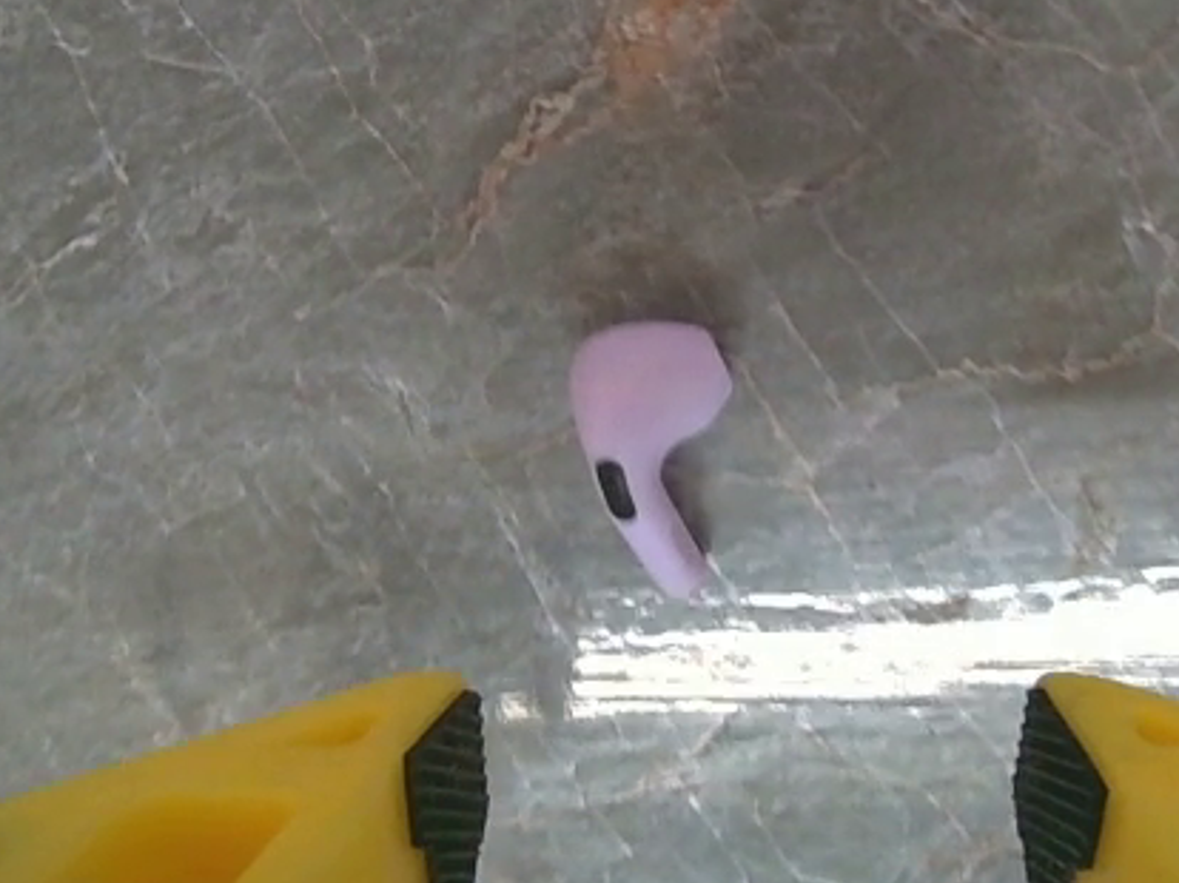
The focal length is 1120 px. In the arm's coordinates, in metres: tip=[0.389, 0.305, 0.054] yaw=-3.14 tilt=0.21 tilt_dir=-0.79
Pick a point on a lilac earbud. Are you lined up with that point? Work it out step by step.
Lilac earbud: at (645, 414)
Where the gripper would land: (795, 527)
Gap right in the picture ≈ -0.014 m
Gap up in the picture ≈ 0.018 m
Picture right, in the arm's axes = (cos(yaw), sin(yaw)) = (cos(-3.14), sin(-3.14)) = (-1.000, -0.002)
Picture up, in the arm's axes = (-sin(yaw), cos(yaw)) = (0.002, -1.000)
Move = gap right · picture right + gap up · picture up = -0.014 · (-1.000, -0.002) + 0.018 · (0.002, -1.000) = (0.014, -0.018) m
New position = tip + move = (0.389, 0.305) + (0.014, -0.018) = (0.403, 0.287) m
Distance to move = √(0.014² + (-0.018)²) = 0.023 m
Lined up (within 0.02 m)? 0.023 ≥ 0.02, so no
